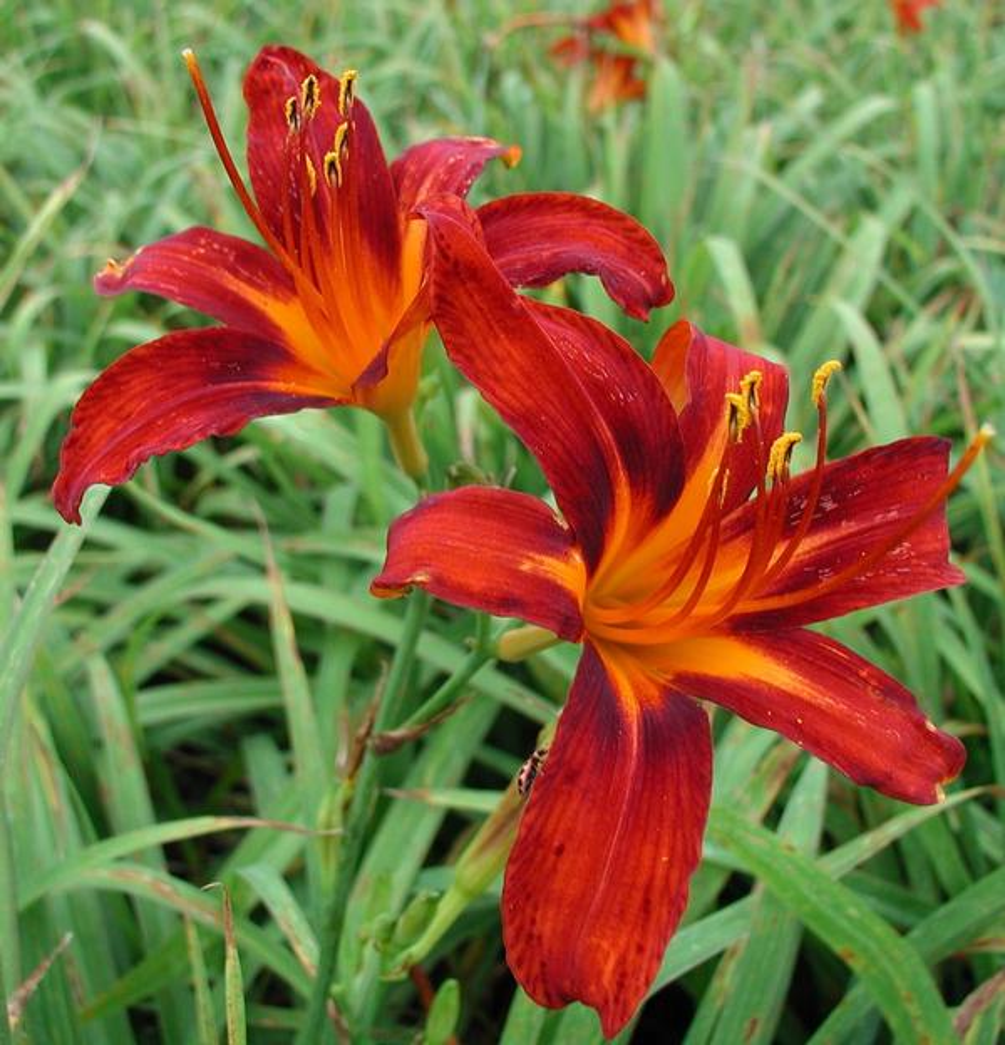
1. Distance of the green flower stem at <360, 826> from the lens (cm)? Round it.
32 cm
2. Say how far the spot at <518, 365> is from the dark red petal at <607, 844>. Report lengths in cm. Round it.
7 cm
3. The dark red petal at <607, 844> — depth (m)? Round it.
0.26 m
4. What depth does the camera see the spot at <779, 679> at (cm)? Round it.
28 cm
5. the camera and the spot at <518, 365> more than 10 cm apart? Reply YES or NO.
YES
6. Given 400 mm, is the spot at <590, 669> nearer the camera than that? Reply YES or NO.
YES
